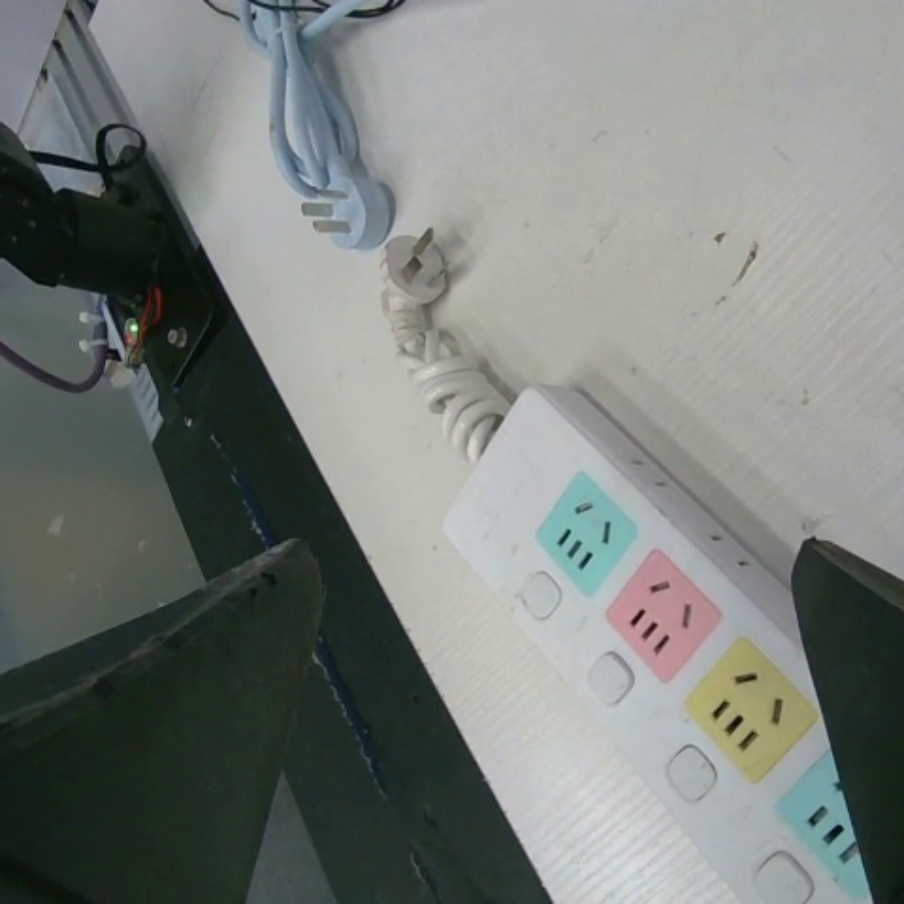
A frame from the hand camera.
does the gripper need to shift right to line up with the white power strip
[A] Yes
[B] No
A
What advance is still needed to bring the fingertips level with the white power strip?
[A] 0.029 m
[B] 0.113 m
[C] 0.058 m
C
